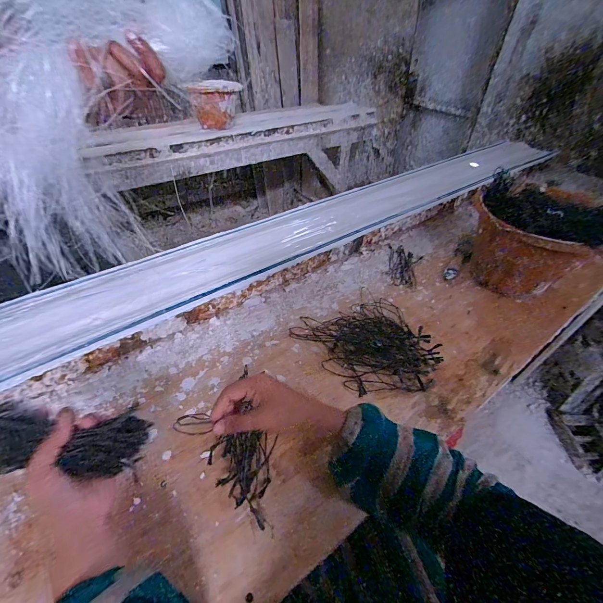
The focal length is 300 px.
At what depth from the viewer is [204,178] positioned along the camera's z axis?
2.380 metres

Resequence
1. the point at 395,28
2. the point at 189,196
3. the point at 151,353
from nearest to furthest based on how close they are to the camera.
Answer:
1. the point at 151,353
2. the point at 395,28
3. the point at 189,196

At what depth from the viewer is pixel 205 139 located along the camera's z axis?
1.295m

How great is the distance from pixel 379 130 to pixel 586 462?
81.69 inches

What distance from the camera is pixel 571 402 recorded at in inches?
48.89

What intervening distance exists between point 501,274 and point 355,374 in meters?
0.392

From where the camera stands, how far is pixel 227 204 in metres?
2.567

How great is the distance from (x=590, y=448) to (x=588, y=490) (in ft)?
0.519

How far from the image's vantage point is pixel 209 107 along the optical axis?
128.6 centimetres

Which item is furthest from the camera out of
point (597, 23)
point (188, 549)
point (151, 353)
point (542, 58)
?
point (542, 58)

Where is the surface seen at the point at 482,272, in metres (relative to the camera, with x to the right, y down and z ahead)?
(0.396, -0.063, 0.655)

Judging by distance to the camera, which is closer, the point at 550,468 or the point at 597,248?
the point at 597,248

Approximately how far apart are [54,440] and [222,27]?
2.406 meters

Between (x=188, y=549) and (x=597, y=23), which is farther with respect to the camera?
(x=597, y=23)

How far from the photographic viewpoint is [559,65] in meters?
1.145

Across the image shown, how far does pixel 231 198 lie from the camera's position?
2568 millimetres

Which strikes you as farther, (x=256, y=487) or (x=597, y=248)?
(x=597, y=248)

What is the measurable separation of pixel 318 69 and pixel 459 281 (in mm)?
2271

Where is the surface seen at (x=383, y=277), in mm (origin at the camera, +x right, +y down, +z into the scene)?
(184, -54, 675)

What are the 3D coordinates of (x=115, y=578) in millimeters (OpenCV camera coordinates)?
(-160, 238, 257)

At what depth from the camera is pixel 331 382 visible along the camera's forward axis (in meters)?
0.486

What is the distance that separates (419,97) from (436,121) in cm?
18.7

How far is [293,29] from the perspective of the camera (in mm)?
1958
